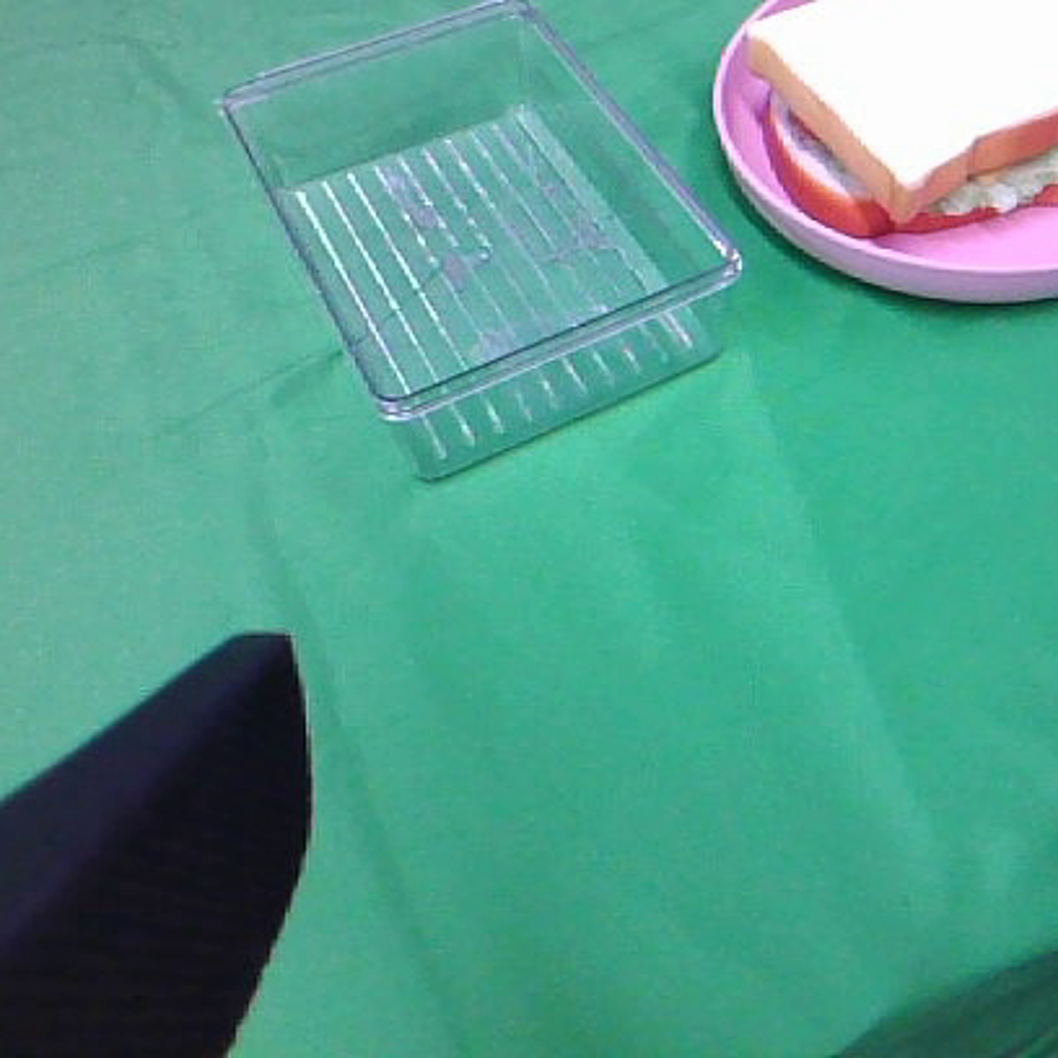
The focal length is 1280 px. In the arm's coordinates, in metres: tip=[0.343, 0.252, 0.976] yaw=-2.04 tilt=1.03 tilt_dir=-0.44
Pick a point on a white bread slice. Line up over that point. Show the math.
White bread slice: pixel (963, 60)
Spot straight below the gripper: below the image
Offset right in the image ~ 0.102 m
Offset up in the image ~ 0.360 m
Image right, in the arm's axes = (cos(yaw), sin(yaw)) = (cos(-2.04), sin(-2.04)) = (-0.452, -0.892)
Image up, in the arm's axes = (-sin(yaw), cos(yaw)) = (0.892, -0.452)
Move = offset right * image right + offset up * image up = 0.102 * (-0.452, -0.892) + 0.360 * (0.892, -0.452) = (0.275, -0.254) m
Goal = tip + move = (0.343, 0.252) + (0.275, -0.254) = (0.618, -0.002) m
Distance to move = sqrt(0.275**2 + (-0.254)**2) = 0.374 m
Lined up before the move (within 0.02 m)? 0.374 >= 0.02, so no
